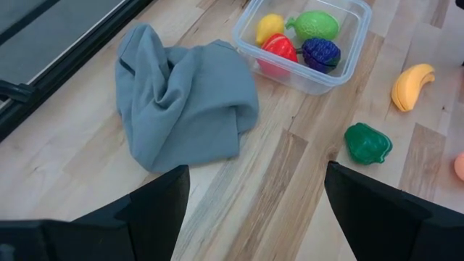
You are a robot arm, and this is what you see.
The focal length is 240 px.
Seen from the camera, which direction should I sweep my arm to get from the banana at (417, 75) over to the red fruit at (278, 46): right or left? left
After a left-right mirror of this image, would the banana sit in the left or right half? left
